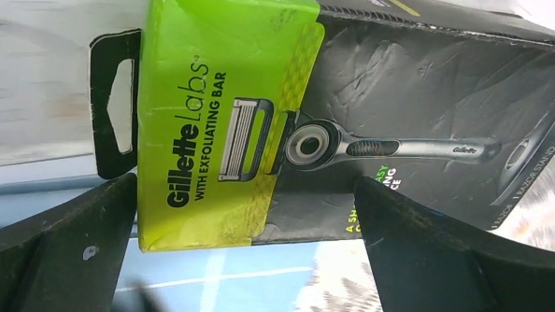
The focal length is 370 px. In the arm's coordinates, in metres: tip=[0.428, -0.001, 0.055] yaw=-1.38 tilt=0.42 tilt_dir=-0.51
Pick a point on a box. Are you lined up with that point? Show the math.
Box: at (290, 84)
Where the gripper would land: (245, 183)
Offset right in the picture ≈ 0.009 m
Offset up in the picture ≈ 0.050 m
Picture right, in the arm's axes = (cos(yaw), sin(yaw)) = (cos(-1.38), sin(-1.38)) = (0.190, -0.982)
Picture up, in the arm's axes = (-sin(yaw), cos(yaw)) = (0.982, 0.190)
Move = offset right * picture right + offset up * picture up = 0.009 * (0.190, -0.982) + 0.050 * (0.982, 0.190) = (0.051, 0.001) m
Target = tip + move = (0.428, -0.001) + (0.051, 0.001) = (0.479, 0.000) m
Distance to move = sqrt(0.051^2 + 0.001^2) = 0.051 m
Lined up (within 0.02 m)? 0.051 >= 0.02, so no
